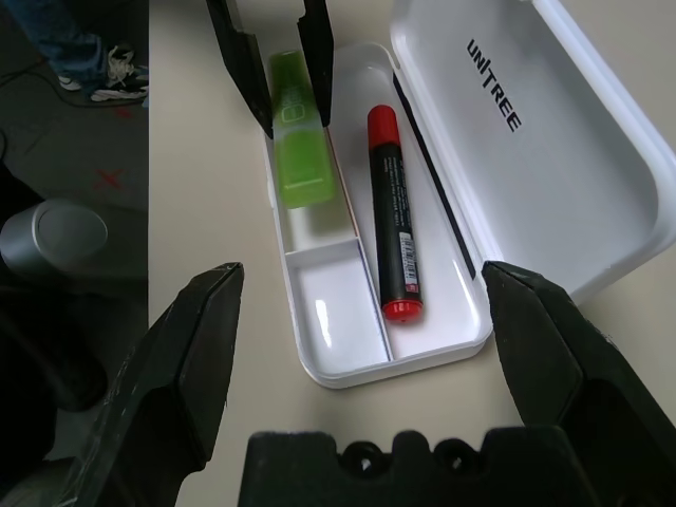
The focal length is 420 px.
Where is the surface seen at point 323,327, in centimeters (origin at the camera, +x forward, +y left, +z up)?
(19.0, 0.3, -3.4)

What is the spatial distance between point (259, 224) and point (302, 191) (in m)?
0.044

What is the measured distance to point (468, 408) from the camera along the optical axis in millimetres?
171

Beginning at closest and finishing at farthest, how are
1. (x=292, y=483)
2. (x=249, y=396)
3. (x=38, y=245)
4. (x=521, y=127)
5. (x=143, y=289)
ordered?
1. (x=292, y=483)
2. (x=521, y=127)
3. (x=249, y=396)
4. (x=38, y=245)
5. (x=143, y=289)

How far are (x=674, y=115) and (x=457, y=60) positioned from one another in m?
0.130

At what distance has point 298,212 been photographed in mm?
221

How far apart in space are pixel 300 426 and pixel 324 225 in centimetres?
9.6

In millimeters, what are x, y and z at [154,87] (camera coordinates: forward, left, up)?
(279, 119, 112)

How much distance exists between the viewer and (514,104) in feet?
0.532

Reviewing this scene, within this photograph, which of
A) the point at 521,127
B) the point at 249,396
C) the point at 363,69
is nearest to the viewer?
the point at 521,127

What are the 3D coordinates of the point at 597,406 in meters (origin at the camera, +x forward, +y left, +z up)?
(0.076, -0.049, -0.028)

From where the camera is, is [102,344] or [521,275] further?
[102,344]

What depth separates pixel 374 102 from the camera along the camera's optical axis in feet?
0.816

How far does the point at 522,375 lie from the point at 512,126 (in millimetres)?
108

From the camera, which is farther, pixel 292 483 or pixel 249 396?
pixel 249 396

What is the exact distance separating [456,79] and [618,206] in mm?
113

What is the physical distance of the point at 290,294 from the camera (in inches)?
7.69

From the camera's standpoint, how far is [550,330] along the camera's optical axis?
8.7 centimetres

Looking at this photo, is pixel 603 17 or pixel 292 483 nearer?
pixel 292 483

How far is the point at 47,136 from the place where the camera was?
1352 millimetres

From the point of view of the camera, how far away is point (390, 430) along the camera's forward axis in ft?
0.559

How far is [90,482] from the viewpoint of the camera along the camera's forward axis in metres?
0.062

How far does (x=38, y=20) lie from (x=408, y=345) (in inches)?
55.70
